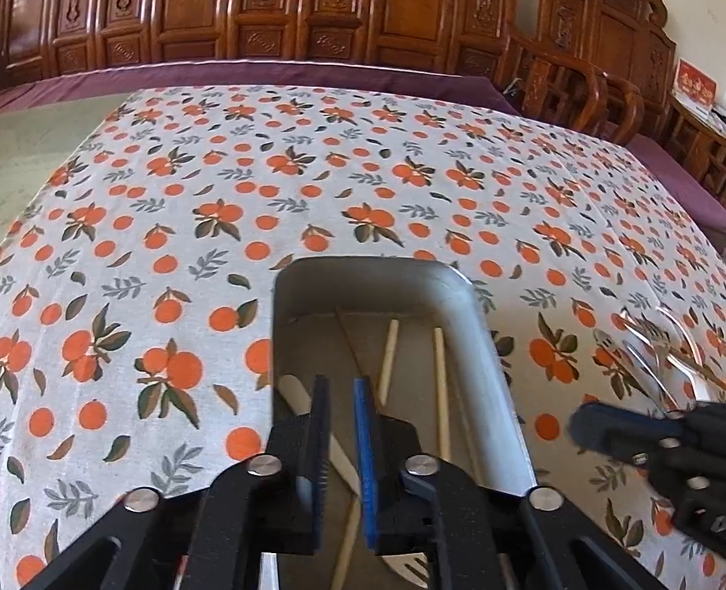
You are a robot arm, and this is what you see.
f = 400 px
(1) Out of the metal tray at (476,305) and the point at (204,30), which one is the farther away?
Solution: point at (204,30)
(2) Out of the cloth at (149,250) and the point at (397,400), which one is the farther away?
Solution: cloth at (149,250)
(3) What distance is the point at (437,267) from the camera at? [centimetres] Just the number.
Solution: 25.5
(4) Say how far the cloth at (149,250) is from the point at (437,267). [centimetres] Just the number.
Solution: 23.3
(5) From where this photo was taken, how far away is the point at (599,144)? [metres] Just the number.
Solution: 0.669
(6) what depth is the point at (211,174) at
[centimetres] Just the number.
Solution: 38.5
